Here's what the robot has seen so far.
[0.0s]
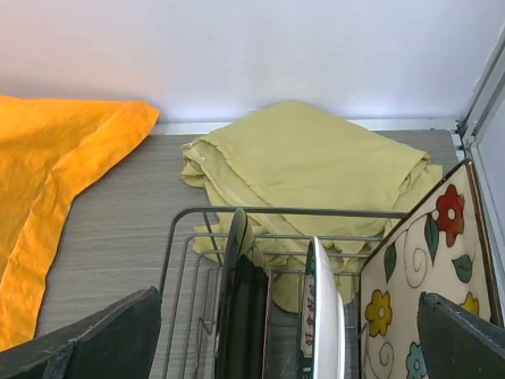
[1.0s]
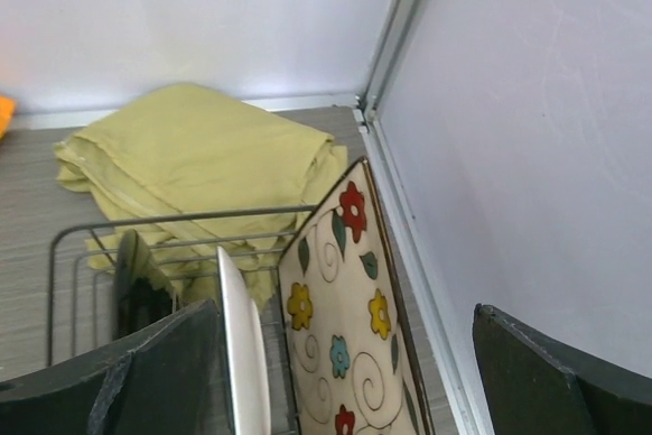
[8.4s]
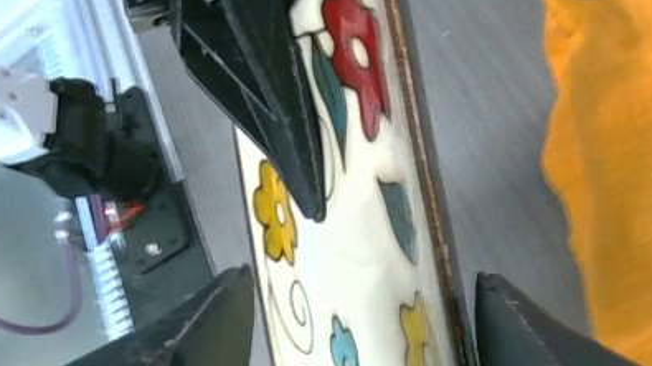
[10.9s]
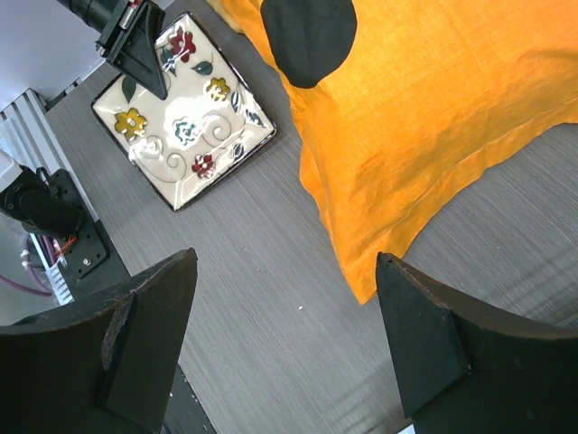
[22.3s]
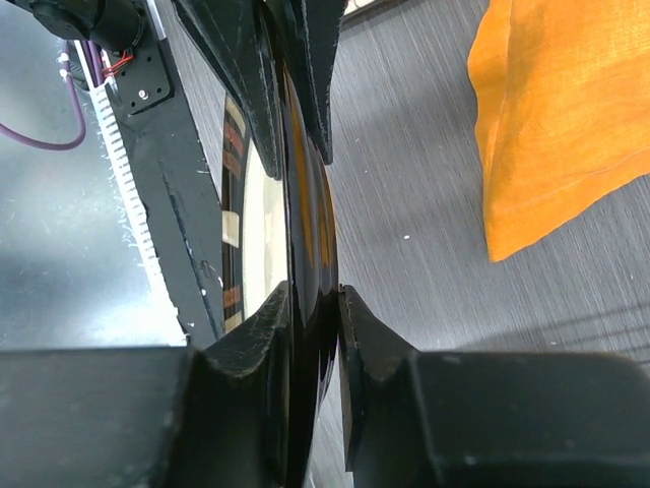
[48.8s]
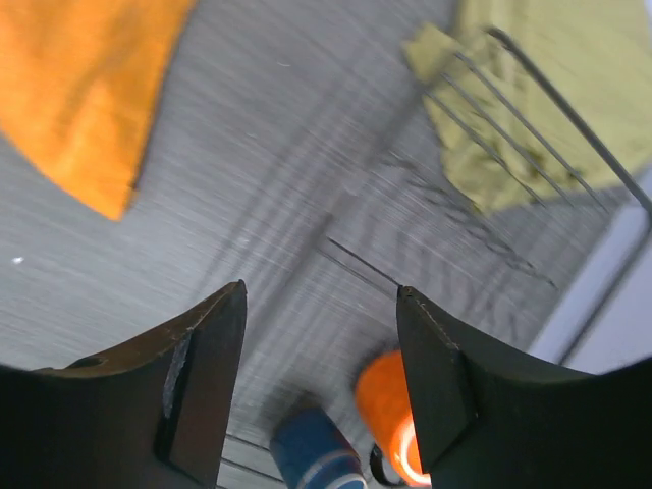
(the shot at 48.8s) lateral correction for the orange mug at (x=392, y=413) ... Right.
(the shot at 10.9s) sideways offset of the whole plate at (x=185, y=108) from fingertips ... Left: 15 cm.
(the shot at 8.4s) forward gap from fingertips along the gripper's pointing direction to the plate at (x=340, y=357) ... 3 cm.
